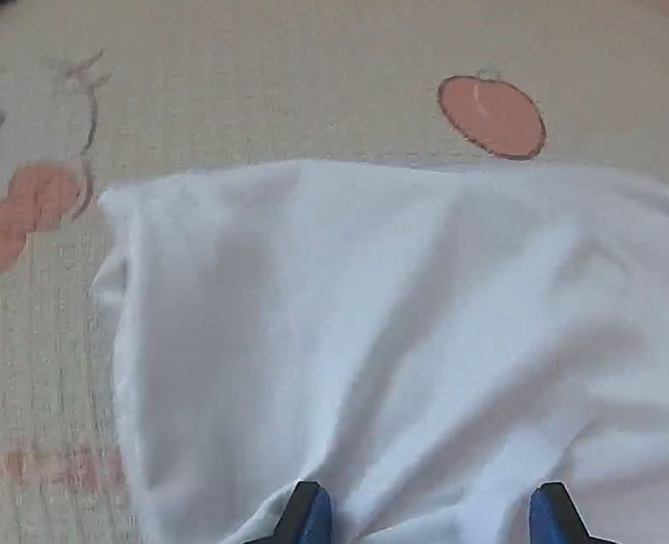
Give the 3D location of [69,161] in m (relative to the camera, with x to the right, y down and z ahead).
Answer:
(-0.103, -0.045, 0.184)

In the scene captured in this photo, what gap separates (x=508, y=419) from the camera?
0.14m

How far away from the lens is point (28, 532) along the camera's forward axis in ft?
0.41

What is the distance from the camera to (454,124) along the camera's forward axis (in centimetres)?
23.4

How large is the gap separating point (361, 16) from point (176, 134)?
0.400ft

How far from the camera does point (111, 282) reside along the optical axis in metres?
0.16

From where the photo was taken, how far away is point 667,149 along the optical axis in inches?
10.77

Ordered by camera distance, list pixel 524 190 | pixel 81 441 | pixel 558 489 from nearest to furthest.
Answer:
pixel 558 489, pixel 81 441, pixel 524 190

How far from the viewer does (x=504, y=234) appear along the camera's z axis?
18.0 centimetres

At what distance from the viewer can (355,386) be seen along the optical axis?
0.468 ft

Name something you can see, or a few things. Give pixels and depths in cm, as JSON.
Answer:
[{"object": "bed", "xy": [267, 13], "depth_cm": 24.4}, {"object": "white garment", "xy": [439, 340], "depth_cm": 15.5}]

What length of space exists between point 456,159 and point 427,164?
15mm

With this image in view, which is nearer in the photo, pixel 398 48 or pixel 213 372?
pixel 213 372

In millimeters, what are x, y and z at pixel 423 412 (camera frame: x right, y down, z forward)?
(24, 39, 142)

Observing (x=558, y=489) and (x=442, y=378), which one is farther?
(x=442, y=378)

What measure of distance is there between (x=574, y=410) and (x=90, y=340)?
154 mm

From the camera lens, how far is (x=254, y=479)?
0.13 meters

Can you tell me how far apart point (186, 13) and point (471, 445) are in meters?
0.23
